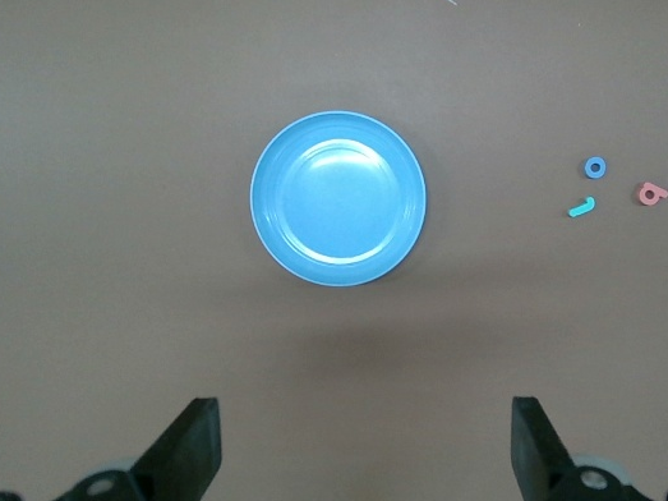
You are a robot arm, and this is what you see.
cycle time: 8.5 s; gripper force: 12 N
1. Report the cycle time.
8.5 s
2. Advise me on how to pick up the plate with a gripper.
Pinch it by the rim.
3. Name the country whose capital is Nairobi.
Nairobi is the capital of Kenya.
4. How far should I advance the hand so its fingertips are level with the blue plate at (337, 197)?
41.9 cm.
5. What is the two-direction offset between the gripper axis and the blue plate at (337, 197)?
6.1 cm left, 5.2 cm up.
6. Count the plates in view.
There is one plate.
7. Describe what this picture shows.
A shiny blue plate sits on a plain brownish-grey surface, with three small colourful letter-shaped pieces to its right and two dark gripper fingers at the bottom edge.
